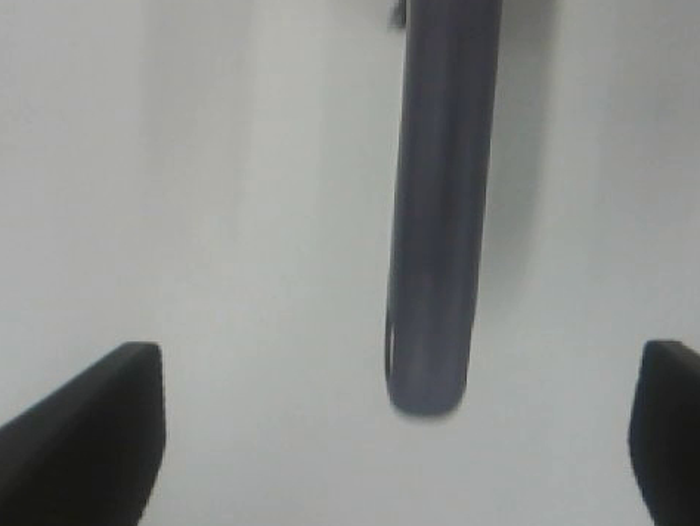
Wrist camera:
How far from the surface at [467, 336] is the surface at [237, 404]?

16.8 centimeters

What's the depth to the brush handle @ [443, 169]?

20.8 centimeters

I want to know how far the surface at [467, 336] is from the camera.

22.4 centimeters

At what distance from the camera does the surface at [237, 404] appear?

36.1 centimeters

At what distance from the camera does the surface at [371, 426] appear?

35.6 centimeters

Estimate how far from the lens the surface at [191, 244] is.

35.0 centimeters

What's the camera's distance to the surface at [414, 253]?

21.6 centimeters

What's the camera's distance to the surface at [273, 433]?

36.1 centimeters

